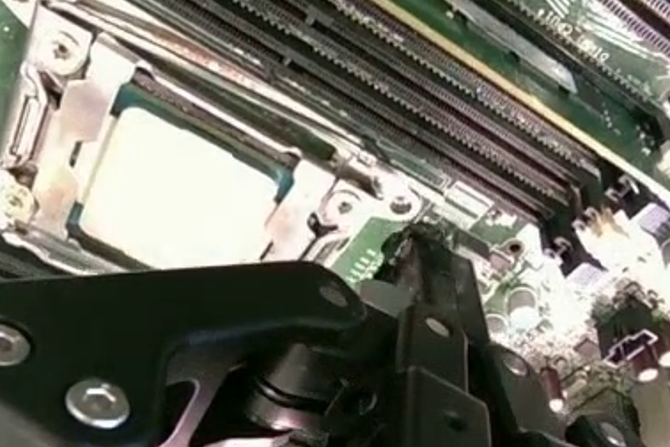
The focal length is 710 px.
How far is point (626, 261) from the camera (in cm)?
18.3
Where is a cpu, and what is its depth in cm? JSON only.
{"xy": [181, 190], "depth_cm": 16.7}
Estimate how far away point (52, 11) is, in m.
0.141
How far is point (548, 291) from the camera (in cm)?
19.2
